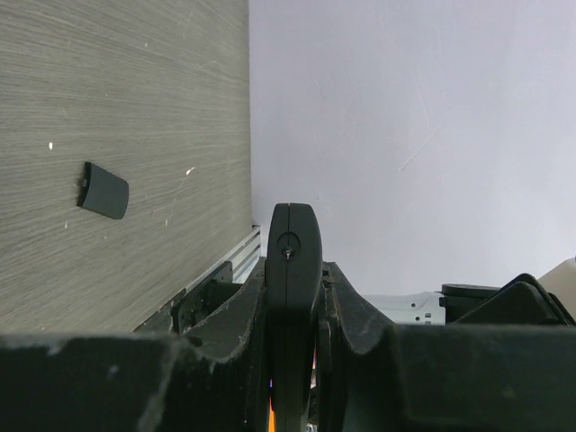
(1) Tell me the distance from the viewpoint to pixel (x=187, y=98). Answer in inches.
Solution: 20.0 in
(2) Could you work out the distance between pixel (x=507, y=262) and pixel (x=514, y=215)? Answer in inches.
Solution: 4.0 in
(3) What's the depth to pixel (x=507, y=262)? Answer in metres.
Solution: 0.789 m
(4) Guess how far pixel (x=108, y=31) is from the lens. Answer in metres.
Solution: 0.352 m
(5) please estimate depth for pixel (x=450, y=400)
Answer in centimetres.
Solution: 3.0 cm
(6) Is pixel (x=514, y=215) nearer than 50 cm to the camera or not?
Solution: nope
